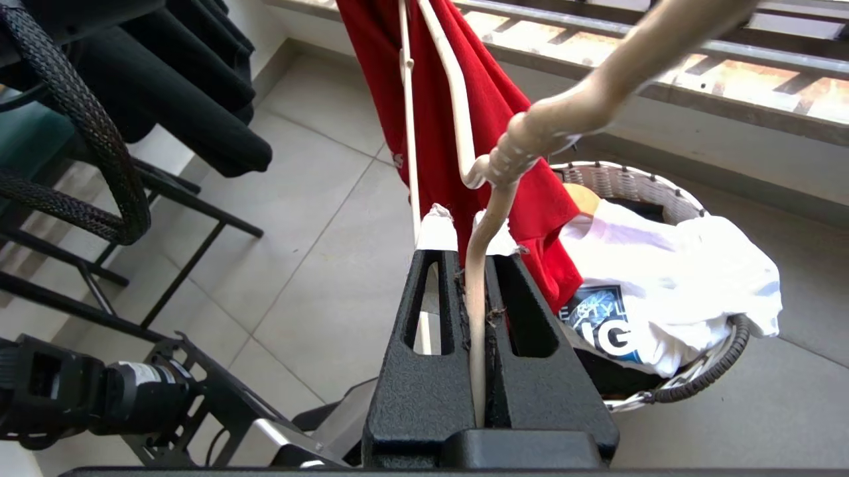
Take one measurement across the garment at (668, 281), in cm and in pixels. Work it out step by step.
Real span ~ 19.3 cm
Opposite edges: (656, 373), (677, 224)
Apparent span = sqrt((677 - 656)**2 + (373 - 224)**2) = 150 px
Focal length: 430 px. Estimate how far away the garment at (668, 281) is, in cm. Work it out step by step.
Distance = focal length * real span / apparent span = 430 * 19.3 / 150 = 55.3 cm
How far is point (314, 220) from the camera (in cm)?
126.8
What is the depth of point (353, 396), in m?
0.756
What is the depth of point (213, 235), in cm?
123.0
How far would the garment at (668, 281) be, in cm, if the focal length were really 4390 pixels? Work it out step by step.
Distance = focal length * real span / apparent span = 4390 * 19.3 / 150 = 564.8 cm
